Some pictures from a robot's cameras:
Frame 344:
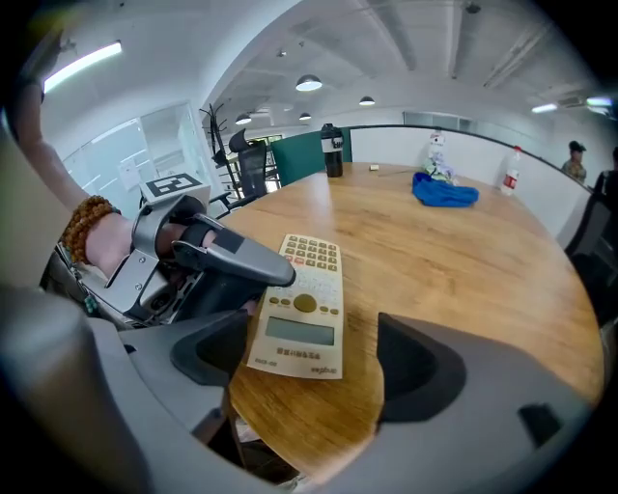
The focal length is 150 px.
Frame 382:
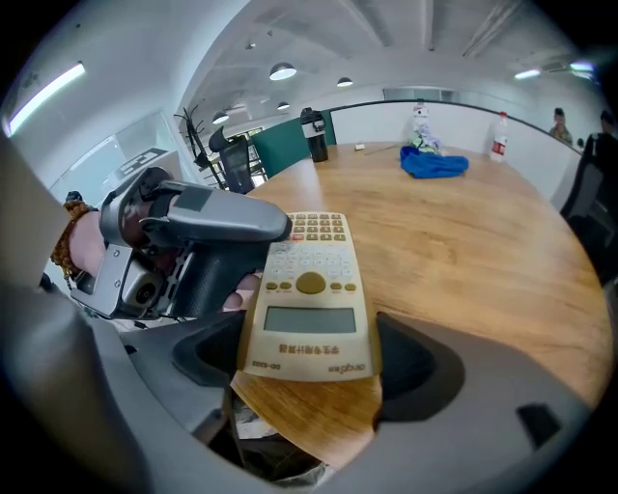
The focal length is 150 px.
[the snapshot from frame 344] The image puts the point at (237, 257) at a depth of 103 mm.
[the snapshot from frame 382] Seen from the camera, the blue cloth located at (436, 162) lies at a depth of 287 mm.
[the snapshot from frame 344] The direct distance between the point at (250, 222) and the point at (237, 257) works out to 268 mm.
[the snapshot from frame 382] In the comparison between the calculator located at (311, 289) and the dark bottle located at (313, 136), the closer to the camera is the calculator.
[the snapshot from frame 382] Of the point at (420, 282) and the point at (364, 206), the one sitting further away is the point at (364, 206).
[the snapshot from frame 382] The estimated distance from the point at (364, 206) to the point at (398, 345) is 223 mm.
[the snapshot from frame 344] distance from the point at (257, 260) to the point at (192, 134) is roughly 3518 mm
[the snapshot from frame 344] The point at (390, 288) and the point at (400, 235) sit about 114 mm from each other.
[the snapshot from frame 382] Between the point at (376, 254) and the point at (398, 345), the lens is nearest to the point at (398, 345).
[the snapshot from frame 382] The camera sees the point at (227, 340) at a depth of 60 mm.
